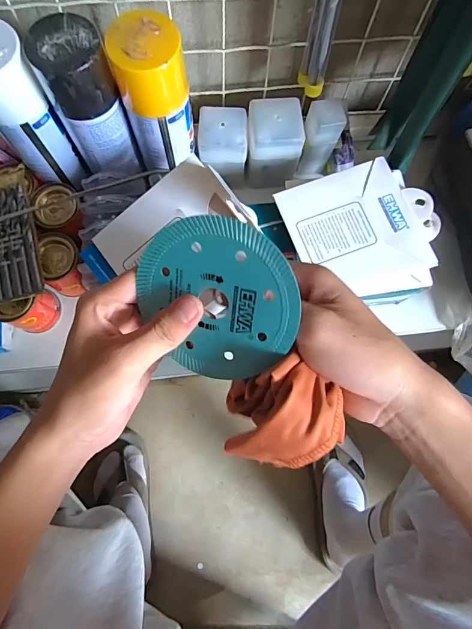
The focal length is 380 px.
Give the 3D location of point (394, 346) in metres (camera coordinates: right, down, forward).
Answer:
(0.091, 0.018, 0.215)

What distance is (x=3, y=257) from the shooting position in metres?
0.406

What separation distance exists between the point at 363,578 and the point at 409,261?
31.6cm

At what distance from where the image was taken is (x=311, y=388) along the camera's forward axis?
22.0 centimetres

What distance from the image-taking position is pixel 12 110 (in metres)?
0.338

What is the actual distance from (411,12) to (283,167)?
20.4cm

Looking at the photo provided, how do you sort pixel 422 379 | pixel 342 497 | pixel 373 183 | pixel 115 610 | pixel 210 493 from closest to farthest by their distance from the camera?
pixel 422 379 < pixel 115 610 < pixel 373 183 < pixel 342 497 < pixel 210 493

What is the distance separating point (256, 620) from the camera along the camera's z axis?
67.1cm

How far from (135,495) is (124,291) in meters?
0.566

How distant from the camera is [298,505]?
747 millimetres

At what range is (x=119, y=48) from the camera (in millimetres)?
312

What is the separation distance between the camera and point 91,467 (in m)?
0.733

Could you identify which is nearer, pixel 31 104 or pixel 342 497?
pixel 31 104

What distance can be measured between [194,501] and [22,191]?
0.617m

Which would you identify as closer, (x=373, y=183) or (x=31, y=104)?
(x=31, y=104)

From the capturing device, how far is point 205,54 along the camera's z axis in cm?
43.5

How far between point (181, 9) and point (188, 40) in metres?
0.029

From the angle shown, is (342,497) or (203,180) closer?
(203,180)

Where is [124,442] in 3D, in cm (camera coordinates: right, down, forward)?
(-22.1, 25.3, 74.1)

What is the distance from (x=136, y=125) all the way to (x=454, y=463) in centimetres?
40.1

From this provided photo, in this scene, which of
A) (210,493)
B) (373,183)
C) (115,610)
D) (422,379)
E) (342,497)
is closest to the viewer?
(422,379)

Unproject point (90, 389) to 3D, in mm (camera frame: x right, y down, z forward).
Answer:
(-85, 44, 221)

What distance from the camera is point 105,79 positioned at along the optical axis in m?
0.332
